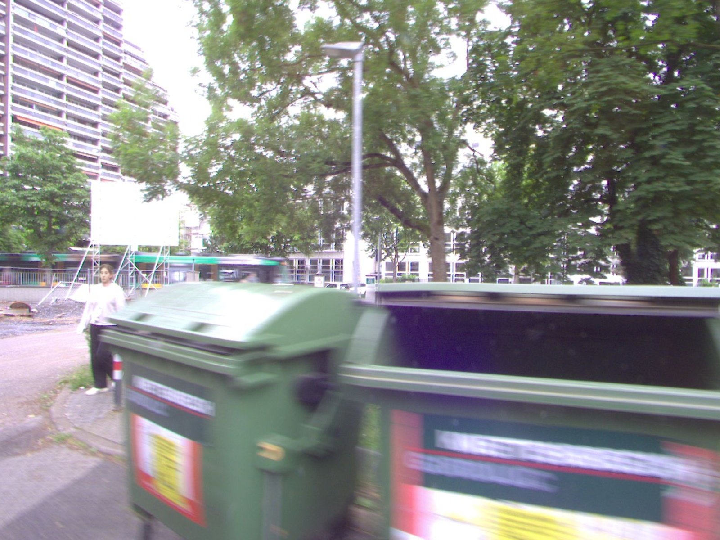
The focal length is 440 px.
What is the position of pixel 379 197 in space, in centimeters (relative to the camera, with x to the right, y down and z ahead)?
(73, -249, 1583)

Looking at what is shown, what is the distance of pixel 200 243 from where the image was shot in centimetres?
6273

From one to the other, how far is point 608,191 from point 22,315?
2234cm

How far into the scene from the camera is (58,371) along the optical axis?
25.1 feet

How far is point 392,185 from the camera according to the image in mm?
14695

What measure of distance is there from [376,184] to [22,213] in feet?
83.3

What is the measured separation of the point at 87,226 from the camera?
2985 centimetres

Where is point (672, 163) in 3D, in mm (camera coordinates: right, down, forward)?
(8320, -2730, 11436)

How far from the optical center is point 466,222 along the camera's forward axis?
1867 centimetres

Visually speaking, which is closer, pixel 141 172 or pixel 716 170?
pixel 141 172

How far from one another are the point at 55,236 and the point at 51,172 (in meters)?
4.33

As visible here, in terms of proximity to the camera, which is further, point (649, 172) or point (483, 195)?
point (483, 195)

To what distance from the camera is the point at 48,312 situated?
18.8 m

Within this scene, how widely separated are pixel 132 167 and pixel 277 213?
19.7 feet

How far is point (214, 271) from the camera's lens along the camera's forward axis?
35.1 meters

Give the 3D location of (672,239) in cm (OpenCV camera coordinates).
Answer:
(856, -79, 1172)

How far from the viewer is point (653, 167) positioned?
12.1 metres

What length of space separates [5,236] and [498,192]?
172 ft

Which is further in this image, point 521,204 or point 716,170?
point 521,204

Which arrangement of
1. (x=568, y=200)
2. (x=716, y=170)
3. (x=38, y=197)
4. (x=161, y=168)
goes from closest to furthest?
(x=161, y=168)
(x=716, y=170)
(x=568, y=200)
(x=38, y=197)

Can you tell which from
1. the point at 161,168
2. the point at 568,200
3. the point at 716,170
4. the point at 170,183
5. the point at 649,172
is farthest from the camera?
the point at 568,200

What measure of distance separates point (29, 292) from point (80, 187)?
7.65 m

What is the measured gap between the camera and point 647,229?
47.1 ft
